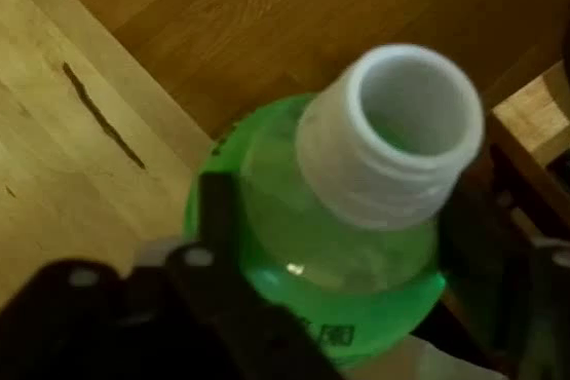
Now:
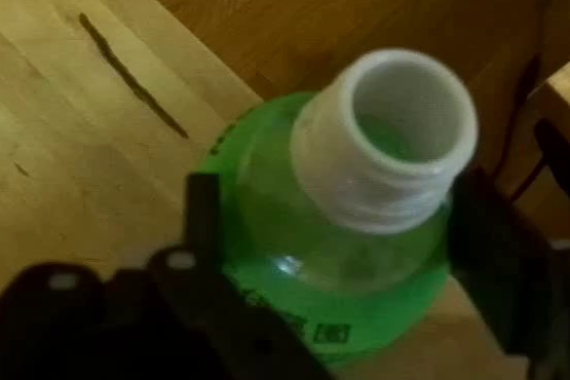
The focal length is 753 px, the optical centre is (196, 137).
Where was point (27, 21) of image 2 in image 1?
[20, 69]
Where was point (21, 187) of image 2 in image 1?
[9, 206]
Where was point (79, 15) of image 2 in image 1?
[63, 64]
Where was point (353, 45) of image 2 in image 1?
[380, 46]
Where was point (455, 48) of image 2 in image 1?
[481, 50]
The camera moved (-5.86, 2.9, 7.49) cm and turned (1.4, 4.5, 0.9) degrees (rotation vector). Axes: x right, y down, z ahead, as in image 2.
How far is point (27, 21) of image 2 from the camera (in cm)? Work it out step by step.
In image 1: (20, 69)
Lens distortion: small
Without the rotation = (20, 69) rotated by (-1.4, -4.5, -0.9) degrees = (-44, 90)
Disparity in x = -44 - 27 = -71 px
Pixels from centre = -44 - 196 = -240 px
Depth = (focal length * move right - pixels from centre * move ahead) / disparity = (753 * (-5.86) - (-240) * 7.49) / (-71) = (-4412.58 - (-1797.6)) / (-71) = -2614.98 / (-71) = 36.8 cm
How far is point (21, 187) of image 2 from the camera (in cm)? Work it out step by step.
In image 1: (9, 206)
Lens distortion: small
Without the rotation = (9, 206) rotated by (-1.4, -4.5, -0.9) degrees = (-54, 230)
Disparity in x = -54 - 21 = -75 px
Pixels from centre = -54 - 196 = -250 px
Depth = (focal length * move right - pixels from centre * move ahead) / disparity = (753 * (-5.86) - (-250) * 7.49) / (-75) = (-4412.58 - (-1872.5)) / (-75) = -2540.08 / (-75) = 33.9 cm
